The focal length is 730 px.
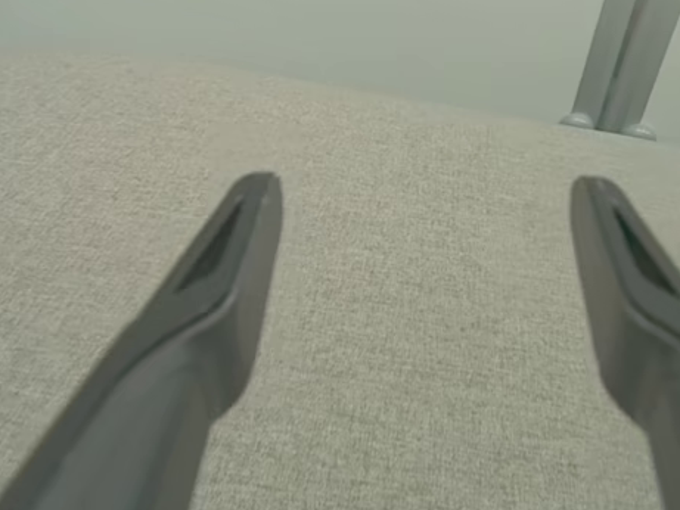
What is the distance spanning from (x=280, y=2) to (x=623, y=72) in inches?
14.34

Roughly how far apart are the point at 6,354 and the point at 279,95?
233 millimetres

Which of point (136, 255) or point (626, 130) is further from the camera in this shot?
point (626, 130)

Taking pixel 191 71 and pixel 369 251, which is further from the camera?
pixel 191 71

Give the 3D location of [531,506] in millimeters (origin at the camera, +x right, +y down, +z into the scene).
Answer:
(58, 75, 222)

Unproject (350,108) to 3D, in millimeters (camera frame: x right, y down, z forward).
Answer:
(7, -89, 428)

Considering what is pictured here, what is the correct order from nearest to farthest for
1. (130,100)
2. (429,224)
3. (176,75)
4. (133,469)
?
(133,469) → (429,224) → (130,100) → (176,75)

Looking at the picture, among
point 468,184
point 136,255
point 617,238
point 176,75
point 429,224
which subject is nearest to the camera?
point 617,238

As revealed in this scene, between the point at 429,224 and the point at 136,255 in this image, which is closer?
the point at 136,255

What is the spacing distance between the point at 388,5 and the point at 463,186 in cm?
41.3

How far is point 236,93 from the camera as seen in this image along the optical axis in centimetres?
43.1

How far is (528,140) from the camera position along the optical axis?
414 millimetres

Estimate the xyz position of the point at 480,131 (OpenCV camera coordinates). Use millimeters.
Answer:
(84, -73, 416)

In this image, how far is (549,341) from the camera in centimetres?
27.4

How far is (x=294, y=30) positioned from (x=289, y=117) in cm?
36.8

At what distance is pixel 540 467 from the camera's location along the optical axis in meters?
0.232

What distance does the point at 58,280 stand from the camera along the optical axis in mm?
284

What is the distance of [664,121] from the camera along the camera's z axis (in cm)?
73.6

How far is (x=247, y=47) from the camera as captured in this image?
75.7 cm

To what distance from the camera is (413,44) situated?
28.62 inches

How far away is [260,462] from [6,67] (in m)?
0.329

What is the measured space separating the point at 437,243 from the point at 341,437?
109 millimetres

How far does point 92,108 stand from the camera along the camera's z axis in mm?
396
